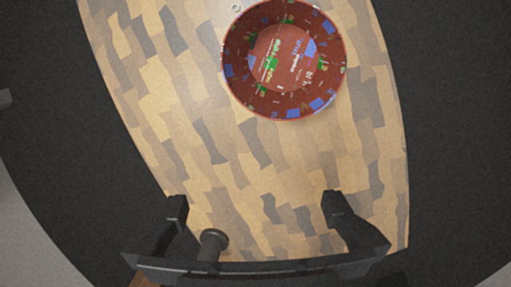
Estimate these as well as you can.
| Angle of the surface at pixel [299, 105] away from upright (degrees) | 8 |
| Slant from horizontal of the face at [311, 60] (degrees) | 0 |
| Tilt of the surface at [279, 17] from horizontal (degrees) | 80 |
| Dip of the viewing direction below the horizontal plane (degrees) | 66 |
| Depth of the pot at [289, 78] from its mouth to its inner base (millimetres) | 129 |
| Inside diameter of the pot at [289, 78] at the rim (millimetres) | 178 |
